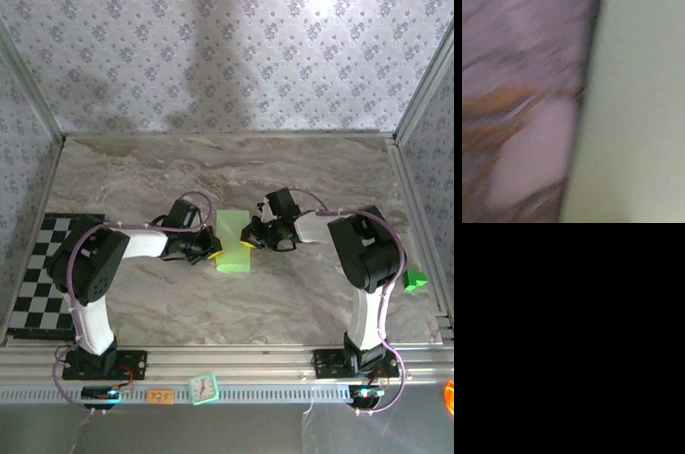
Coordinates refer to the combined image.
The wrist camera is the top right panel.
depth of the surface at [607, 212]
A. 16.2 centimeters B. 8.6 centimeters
B. 8.6 centimeters
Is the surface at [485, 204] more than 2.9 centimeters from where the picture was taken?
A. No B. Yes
B. Yes
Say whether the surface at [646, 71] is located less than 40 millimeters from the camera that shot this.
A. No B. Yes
A. No
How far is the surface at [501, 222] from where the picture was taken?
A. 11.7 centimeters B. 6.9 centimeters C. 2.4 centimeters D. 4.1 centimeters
B. 6.9 centimeters
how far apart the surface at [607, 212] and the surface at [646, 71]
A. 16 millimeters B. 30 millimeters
B. 30 millimeters
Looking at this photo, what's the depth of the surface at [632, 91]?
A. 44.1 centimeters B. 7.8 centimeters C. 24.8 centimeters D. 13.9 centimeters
B. 7.8 centimeters
